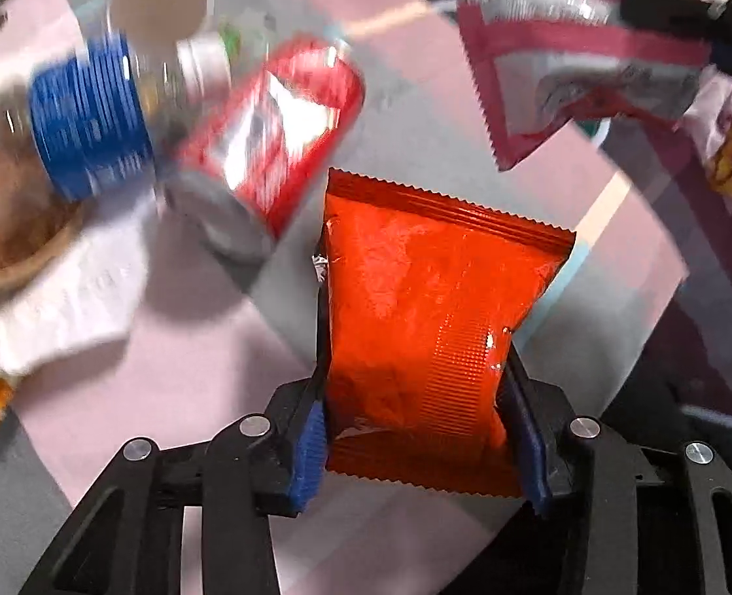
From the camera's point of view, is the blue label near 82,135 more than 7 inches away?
no
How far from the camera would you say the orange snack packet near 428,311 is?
Approximately 4.2 inches.
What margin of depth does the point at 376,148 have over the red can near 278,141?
Approximately 2.5 inches.
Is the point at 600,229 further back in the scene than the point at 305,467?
yes
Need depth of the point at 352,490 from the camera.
That's 5.9 inches.
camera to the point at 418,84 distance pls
9.0 inches.
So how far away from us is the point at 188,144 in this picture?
Looks like 5.2 inches.
